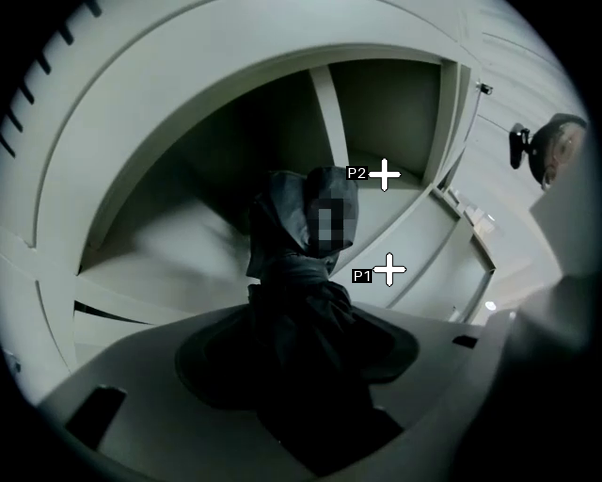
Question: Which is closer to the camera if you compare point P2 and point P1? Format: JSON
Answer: {"result": "point P1"}

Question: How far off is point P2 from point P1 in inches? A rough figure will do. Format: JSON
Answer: {"result_in": 10}

